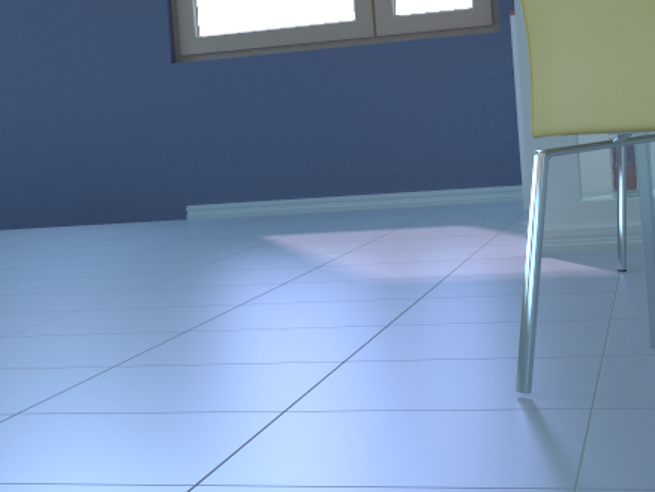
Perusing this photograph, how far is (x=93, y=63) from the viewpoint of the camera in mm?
6054

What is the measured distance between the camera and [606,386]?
178 cm

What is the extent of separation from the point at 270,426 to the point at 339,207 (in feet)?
13.8

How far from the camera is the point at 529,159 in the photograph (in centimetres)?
346

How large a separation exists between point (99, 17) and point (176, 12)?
359mm

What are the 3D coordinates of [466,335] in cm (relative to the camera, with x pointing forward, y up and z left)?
(227, -15, -23)

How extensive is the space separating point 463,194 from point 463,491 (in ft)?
14.5

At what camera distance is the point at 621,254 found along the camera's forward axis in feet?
9.77

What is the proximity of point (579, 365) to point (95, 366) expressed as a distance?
784 millimetres

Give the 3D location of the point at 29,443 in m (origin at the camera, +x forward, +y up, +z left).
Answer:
(1.66, -0.25, 0.37)

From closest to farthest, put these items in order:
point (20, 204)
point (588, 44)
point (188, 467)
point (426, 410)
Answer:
point (188, 467)
point (588, 44)
point (426, 410)
point (20, 204)

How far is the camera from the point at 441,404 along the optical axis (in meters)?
1.74

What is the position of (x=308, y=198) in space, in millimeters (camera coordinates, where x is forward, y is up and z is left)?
(5875, 209, 88)

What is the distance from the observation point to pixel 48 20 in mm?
6086

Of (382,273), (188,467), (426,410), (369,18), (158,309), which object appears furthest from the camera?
(369,18)

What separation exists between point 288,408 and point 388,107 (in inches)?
161

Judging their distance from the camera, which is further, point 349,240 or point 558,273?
point 349,240

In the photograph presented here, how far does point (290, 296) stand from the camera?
2.96 metres

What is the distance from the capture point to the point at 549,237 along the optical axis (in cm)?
346

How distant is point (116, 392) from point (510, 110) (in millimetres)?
3915

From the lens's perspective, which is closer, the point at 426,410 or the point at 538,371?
the point at 426,410

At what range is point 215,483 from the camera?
1.41 metres

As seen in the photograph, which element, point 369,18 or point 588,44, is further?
point 369,18
